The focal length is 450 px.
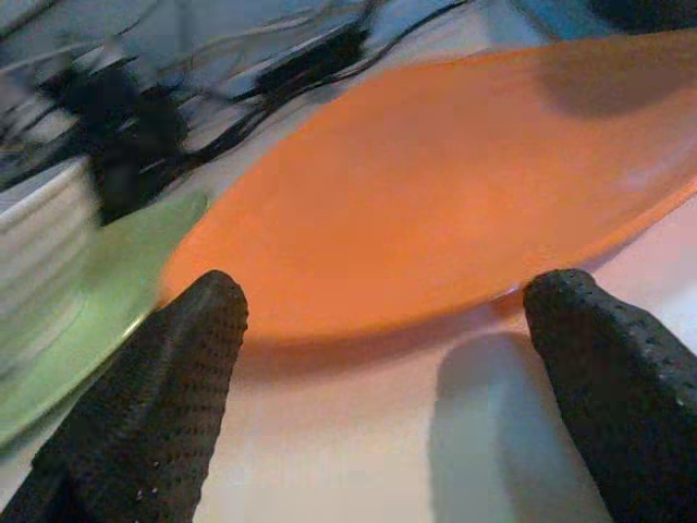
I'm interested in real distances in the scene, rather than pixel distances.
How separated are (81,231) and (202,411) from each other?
209 mm

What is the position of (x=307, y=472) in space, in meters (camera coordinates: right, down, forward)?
(-0.012, 0.056, 0.118)

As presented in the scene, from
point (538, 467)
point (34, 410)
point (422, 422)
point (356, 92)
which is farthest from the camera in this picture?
point (356, 92)

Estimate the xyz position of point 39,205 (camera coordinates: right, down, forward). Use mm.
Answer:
(-147, -27, 209)

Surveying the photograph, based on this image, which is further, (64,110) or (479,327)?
(64,110)

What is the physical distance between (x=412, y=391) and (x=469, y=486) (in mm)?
30

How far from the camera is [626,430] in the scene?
0.217ft

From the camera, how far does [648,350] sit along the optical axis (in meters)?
0.063

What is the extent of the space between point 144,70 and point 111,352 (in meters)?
0.466

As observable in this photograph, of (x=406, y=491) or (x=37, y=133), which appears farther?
(x=37, y=133)

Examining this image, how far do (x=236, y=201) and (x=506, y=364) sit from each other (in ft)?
0.551

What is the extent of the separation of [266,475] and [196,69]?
57.3 cm

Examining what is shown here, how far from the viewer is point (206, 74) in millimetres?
576

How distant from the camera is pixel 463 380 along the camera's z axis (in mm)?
117

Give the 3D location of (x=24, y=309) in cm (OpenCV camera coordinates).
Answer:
(-16.3, 2.4, 22.1)

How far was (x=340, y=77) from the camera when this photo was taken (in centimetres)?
46.4

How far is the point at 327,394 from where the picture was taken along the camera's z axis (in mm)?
134

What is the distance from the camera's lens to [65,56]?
1.873 feet

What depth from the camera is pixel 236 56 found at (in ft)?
1.824

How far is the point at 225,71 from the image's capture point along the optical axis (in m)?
0.569

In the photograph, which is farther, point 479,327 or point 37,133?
point 37,133

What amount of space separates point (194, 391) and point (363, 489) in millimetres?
57

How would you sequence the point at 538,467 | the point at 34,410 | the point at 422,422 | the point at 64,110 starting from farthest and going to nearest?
1. the point at 64,110
2. the point at 34,410
3. the point at 422,422
4. the point at 538,467
